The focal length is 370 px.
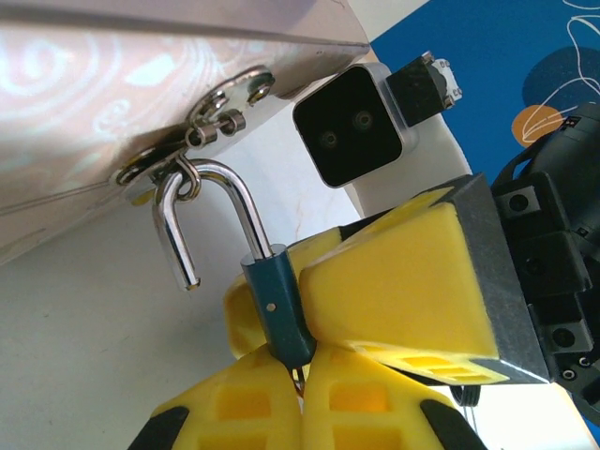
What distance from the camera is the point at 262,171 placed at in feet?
0.970

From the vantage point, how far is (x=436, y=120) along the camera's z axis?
15.4cm

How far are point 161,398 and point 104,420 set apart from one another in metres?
0.021

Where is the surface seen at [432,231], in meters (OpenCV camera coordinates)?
(0.027, 0.001, 0.075)

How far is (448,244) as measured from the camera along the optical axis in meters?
0.074

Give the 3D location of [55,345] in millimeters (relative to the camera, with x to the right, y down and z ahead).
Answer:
(-70, 35, 104)

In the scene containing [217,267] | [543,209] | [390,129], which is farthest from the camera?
[217,267]

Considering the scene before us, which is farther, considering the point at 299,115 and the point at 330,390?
the point at 299,115

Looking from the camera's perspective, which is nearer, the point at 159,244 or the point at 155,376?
the point at 155,376

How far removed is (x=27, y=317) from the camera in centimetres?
10.2

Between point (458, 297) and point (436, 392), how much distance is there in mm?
19

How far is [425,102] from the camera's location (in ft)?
0.476

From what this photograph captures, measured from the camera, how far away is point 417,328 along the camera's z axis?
7.4cm

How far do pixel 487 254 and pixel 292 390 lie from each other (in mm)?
53

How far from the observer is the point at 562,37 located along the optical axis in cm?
47.3

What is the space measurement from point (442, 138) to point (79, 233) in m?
0.145

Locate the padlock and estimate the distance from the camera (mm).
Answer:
(277,309), 79 mm

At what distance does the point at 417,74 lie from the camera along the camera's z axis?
0.468 feet
